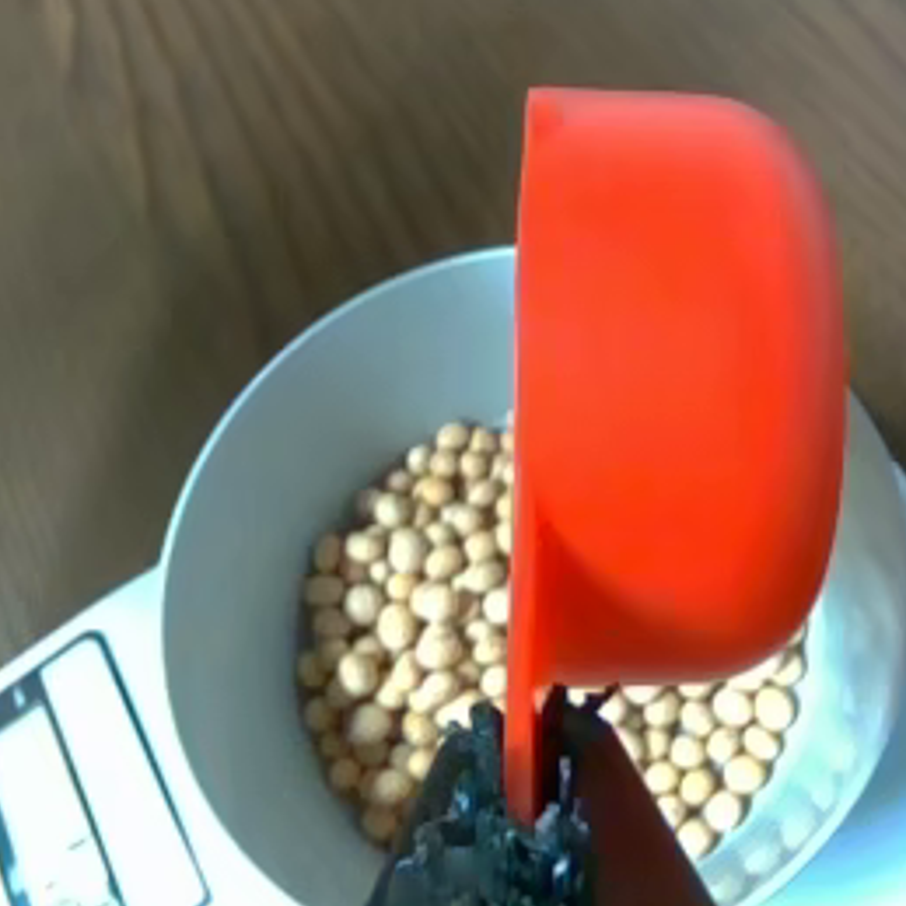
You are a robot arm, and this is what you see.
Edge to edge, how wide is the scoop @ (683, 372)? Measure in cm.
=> Roughly 2.7 centimeters
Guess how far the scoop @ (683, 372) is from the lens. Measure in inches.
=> Roughly 3.5 inches
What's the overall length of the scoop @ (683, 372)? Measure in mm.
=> Roughly 54 millimeters
